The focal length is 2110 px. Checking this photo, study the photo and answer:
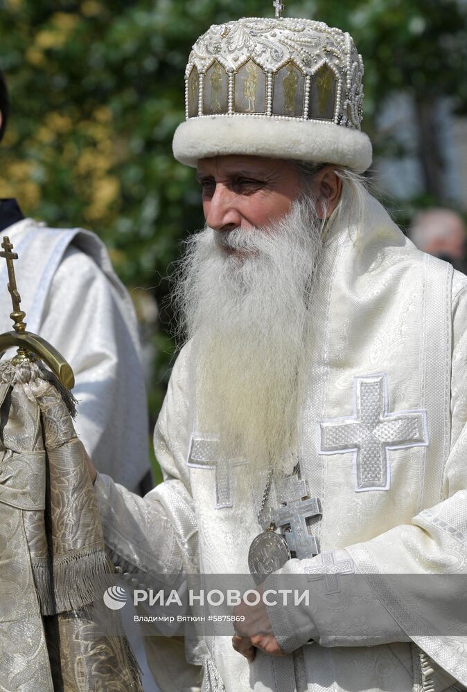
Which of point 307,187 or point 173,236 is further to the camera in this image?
point 173,236

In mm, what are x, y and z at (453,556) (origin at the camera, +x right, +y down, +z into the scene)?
(514, 493, 4924)

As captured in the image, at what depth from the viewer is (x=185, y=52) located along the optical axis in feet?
47.2

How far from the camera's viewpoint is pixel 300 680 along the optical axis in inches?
209

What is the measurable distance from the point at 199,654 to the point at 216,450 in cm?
63

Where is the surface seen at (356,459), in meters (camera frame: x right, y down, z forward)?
(0.31, 0.29, 5.28)

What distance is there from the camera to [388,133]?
16692mm

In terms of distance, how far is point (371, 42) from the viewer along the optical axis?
13.5 m

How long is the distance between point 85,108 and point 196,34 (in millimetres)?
2269

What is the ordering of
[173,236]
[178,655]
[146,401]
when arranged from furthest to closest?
[173,236]
[146,401]
[178,655]

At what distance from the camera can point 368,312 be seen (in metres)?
5.40

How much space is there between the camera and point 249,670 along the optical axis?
5.46 metres

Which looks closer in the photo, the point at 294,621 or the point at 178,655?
the point at 294,621

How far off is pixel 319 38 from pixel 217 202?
20.6 inches

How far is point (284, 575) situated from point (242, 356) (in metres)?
0.73

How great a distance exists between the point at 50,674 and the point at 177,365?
1423 mm

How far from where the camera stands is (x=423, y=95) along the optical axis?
16.1 metres

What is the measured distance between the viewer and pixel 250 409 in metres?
5.60

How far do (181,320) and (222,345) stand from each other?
0.59 metres

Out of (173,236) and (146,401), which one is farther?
(173,236)

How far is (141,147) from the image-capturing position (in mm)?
14401

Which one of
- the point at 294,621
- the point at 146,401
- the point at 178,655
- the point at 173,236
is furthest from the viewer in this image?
the point at 173,236

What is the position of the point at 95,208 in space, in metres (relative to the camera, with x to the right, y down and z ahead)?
(-1.05, -1.05, 16.15)
